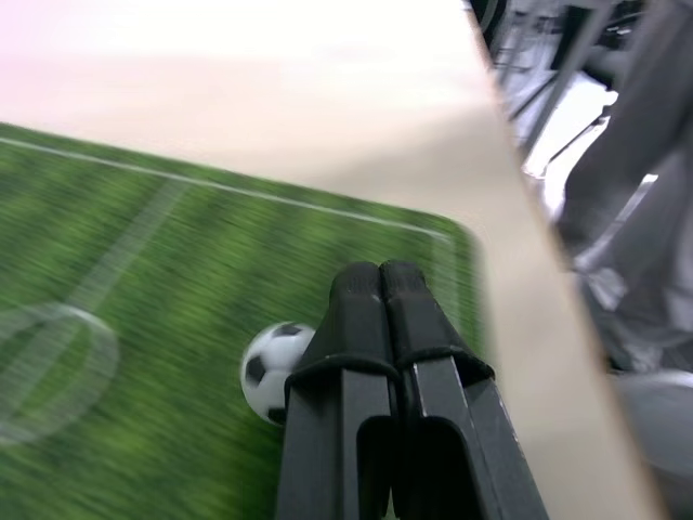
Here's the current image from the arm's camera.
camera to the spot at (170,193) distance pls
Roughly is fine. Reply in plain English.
The distance between the lens and the spot at (170,193) is 17 cm.

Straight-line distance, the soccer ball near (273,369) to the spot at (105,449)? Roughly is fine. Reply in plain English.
The actual distance between the soccer ball near (273,369) and the spot at (105,449) is close to 4 cm.

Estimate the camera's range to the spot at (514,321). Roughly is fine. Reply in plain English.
The spot at (514,321) sits 14 cm from the camera.

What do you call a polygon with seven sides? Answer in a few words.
A heptagon

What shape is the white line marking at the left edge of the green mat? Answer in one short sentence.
It is a circle, partly cut off by the edge of the photo.

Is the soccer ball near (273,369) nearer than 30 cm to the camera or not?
yes

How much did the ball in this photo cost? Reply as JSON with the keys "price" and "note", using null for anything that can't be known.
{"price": null, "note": "The photo does not show what the ball cost."}

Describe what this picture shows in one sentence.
A black gripper is held over a tabletop beside a small black-and-white soccer ball on a green mat printed like a soccer field, with a blurry grey background at the right.

